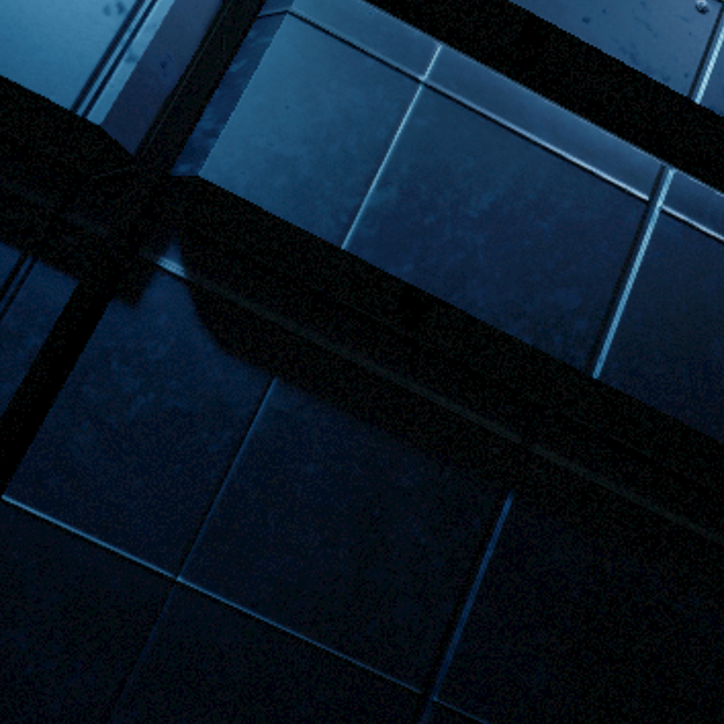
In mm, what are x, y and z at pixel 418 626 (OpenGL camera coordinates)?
(146, -728, -1820)

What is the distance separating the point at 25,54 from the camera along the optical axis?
62.6 inches

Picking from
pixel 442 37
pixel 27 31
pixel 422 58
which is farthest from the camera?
pixel 442 37

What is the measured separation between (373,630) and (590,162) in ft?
4.73

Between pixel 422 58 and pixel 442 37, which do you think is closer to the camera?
pixel 422 58

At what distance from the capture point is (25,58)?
1.59m

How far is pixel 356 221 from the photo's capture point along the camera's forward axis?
174 centimetres

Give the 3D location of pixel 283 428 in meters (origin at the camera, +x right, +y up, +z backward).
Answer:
(-0.23, -0.19, -1.81)

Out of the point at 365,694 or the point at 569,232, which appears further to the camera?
the point at 569,232

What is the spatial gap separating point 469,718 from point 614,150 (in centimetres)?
164

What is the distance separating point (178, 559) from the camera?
5.54ft

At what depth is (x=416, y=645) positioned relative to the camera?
181 centimetres

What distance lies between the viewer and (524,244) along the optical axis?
6.06 ft

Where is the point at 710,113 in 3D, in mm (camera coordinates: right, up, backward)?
(1025, 740, -2075)

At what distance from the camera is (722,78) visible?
210 cm

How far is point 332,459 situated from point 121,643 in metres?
0.73

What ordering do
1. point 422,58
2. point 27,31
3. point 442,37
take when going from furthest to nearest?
point 442,37 → point 422,58 → point 27,31

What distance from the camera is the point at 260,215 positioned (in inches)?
66.5

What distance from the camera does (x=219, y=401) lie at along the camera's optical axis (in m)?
1.78

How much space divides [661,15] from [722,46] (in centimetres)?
21

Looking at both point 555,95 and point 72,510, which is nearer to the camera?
point 72,510

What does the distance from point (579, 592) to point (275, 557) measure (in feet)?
2.91

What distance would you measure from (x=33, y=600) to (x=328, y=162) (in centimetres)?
137
